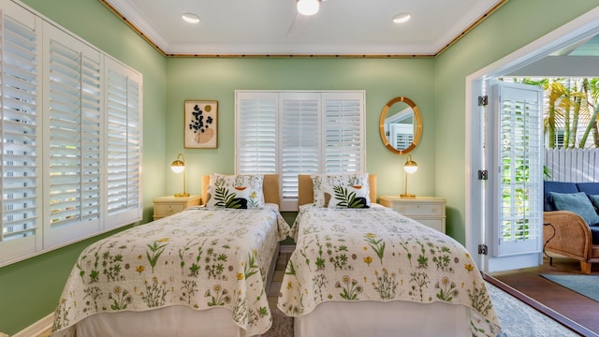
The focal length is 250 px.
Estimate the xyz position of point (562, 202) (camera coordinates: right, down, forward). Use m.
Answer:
(3.40, 0.44, 3.18)

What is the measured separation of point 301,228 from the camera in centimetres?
211

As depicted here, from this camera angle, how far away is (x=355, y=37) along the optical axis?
333 cm

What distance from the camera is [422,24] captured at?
305cm

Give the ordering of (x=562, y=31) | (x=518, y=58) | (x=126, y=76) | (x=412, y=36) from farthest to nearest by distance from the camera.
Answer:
(x=412, y=36)
(x=126, y=76)
(x=518, y=58)
(x=562, y=31)

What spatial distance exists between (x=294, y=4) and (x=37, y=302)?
3439 mm

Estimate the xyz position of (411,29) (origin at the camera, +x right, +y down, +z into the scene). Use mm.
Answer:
(1433, -1780, 3156)

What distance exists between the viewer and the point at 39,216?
176 cm

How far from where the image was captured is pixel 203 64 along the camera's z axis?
360 centimetres

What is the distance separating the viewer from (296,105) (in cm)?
357

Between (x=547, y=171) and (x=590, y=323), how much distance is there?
125 inches

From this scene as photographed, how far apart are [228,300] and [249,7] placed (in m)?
2.83

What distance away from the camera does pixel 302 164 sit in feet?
11.7

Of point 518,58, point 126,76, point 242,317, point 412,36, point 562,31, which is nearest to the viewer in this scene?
point 242,317

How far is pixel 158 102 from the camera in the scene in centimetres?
344

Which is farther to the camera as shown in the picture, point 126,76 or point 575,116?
point 575,116

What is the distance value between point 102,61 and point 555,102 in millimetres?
6647

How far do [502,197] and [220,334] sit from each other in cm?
321

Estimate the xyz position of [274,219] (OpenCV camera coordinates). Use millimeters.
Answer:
(-279, 573, 2768)

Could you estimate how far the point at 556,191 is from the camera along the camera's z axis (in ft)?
11.3

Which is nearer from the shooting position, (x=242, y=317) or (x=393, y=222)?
(x=242, y=317)

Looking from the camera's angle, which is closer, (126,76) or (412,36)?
(126,76)

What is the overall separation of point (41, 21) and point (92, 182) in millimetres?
1261
